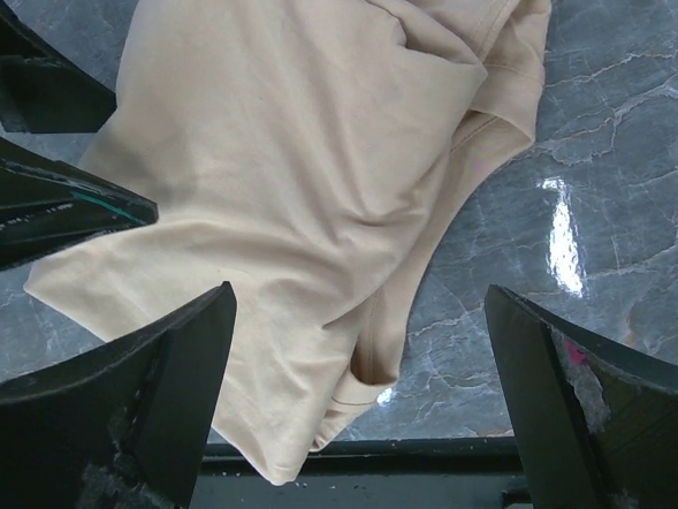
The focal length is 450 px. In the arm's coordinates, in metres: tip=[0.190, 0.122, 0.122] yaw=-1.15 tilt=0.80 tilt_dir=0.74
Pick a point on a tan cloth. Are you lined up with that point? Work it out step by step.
Tan cloth: pixel (317, 106)
Where the gripper would land if lowered vertically: (417, 250)
Error right in the picture ≈ -0.048 m
Error up in the picture ≈ 0.075 m
Picture right, in the arm's axes = (cos(yaw), sin(yaw)) = (cos(-1.15), sin(-1.15)) = (0.408, -0.913)
Picture up, in the arm's axes = (-sin(yaw), cos(yaw)) = (0.913, 0.408)
Move = error right * picture right + error up * picture up = -0.048 * (0.408, -0.913) + 0.075 * (0.913, 0.408) = (0.049, 0.074) m
Goal = tip + move = (0.190, 0.122) + (0.049, 0.074) = (0.239, 0.196) m
Length of the move = sqrt(0.049^2 + 0.074^2) = 0.089 m
Lined up (within 0.02 m)? 0.089 >= 0.02, so no
